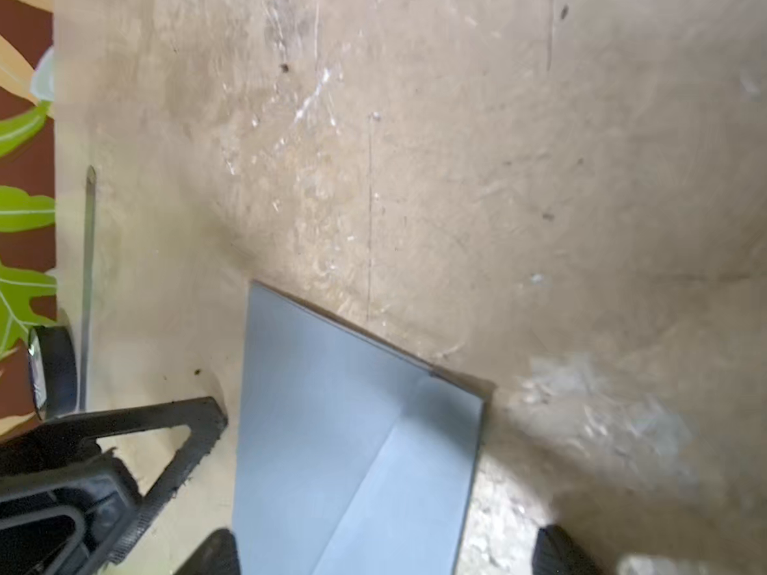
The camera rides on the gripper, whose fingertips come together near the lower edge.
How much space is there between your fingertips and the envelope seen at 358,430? My estimate: 4.3 cm.
